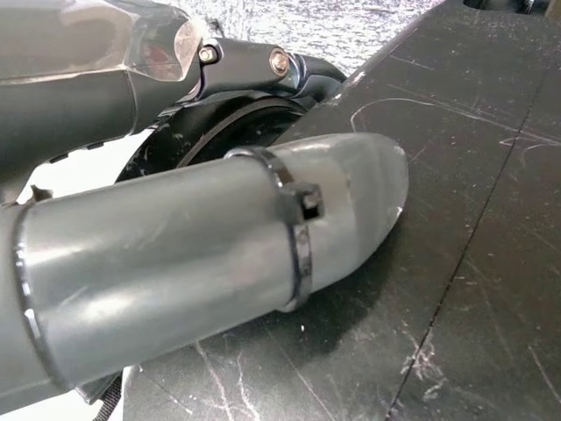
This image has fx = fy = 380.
Q1. Check whether the distance from the camera to the surface at (549, 115) exceeds 41 mm.
A1. yes

Q2. In this image, which is closer: the surface at (492, 220) or the surface at (411, 100)?
A2. the surface at (492, 220)

Q3. In three-dimensional space, how far apart are the surface at (491, 177) and the surface at (417, 250)? A rough figure will do.
A3. about 23 mm

Q4. Does the gap between the lens and the surface at (173, 389) exceed 100 mm?
A4. no

Q5. How much distance separates the camera from the surface at (417, 250)? A rough figure will do.
A5. about 66 mm

Q6. Say the depth of the surface at (491, 177). A rough figure will do.
A6. about 75 mm

Q7. what depth is the surface at (402, 96) at
A rough figure will do.
A7. about 96 mm

